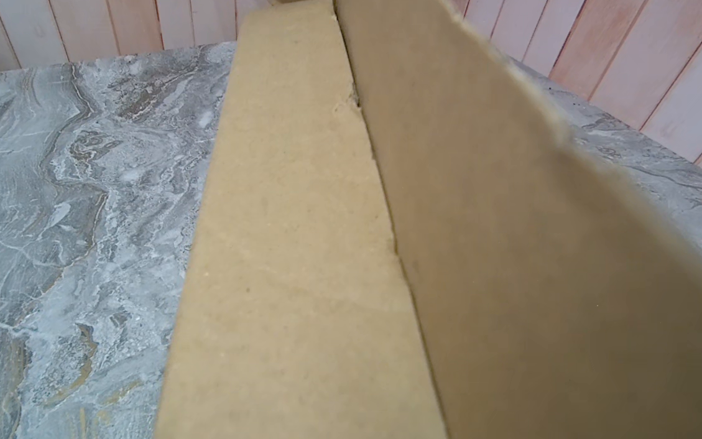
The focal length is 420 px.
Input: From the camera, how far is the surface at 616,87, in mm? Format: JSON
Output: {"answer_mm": 558}
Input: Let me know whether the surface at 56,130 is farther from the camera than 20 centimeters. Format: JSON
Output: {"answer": true}
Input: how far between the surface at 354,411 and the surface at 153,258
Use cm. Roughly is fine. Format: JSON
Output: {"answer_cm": 28}
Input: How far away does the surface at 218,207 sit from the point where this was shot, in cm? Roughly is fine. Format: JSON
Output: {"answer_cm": 10}
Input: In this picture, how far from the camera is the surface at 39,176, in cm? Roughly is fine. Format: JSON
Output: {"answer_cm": 35}
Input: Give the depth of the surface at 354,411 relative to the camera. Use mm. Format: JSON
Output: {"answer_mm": 65}
